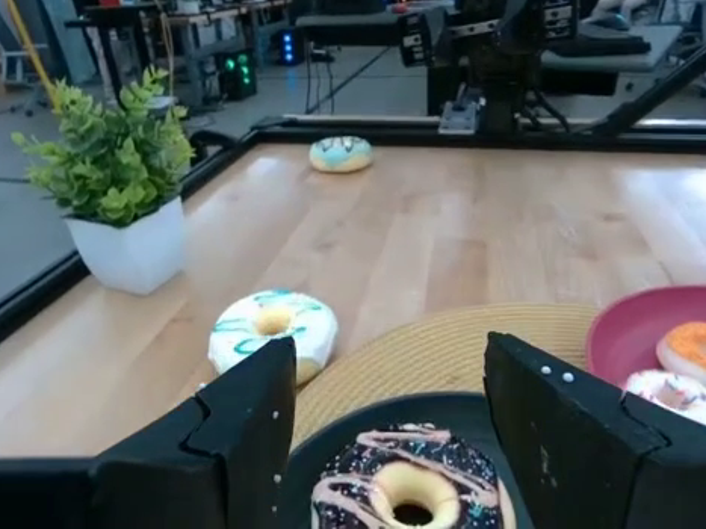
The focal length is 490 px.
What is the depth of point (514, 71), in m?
0.64
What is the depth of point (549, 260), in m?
0.43
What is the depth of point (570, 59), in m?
0.91
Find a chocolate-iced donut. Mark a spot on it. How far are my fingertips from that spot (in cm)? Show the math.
Where the fingertips would meet: pixel (386, 348), depth ≈ 11.0 cm
Chocolate-iced donut: pixel (408, 478), depth ≈ 21.7 cm
Ahead = object depth - fingertip depth = 21.7 - 11.0 = 10.7 cm
Right of the fingertips ≈ 2.0 cm
Down from the fingertips ≈ 7.7 cm
Straight-line distance = sqrt(ahead^2 + right^2 + down^2) = sqrt(10.7^2 + 2.0^2 + 7.7^2) = 13.3 cm
